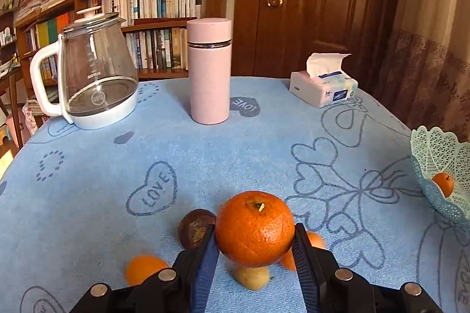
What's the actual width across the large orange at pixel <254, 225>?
approximately 4 cm
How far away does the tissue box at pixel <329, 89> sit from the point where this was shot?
approximately 42 cm
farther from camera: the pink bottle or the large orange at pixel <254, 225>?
the pink bottle
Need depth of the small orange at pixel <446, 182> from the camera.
approximately 25 cm
